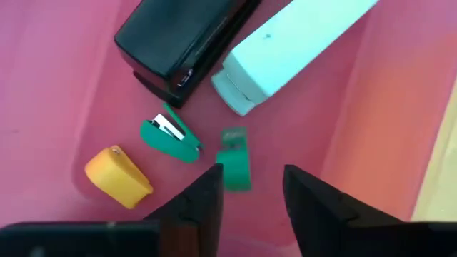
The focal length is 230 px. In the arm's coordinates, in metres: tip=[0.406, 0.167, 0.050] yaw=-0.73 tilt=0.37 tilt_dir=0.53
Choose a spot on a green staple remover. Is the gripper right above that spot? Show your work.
Green staple remover: pixel (233, 160)
Where the gripper would land: (246, 166)
Error right in the image ≈ -0.007 m
Error up in the image ≈ 0.003 m
Image right, in the arm's axes = (cos(yaw), sin(yaw)) = (cos(-0.73), sin(-0.73)) = (0.745, -0.667)
Image up, in the arm's axes = (-sin(yaw), cos(yaw)) = (0.667, 0.745)
Move = error right × image right + error up × image up = -0.007 × (0.745, -0.667) + 0.003 × (0.667, 0.745) = (-0.003, 0.007) m
Target = tip + move = (0.406, 0.167) + (-0.003, 0.007) = (0.403, 0.174) m
Length of the move = √((-0.003)² + 0.007²) = 0.008 m
Lined up (within 0.02 m)? 0.008 < 0.02, so yes
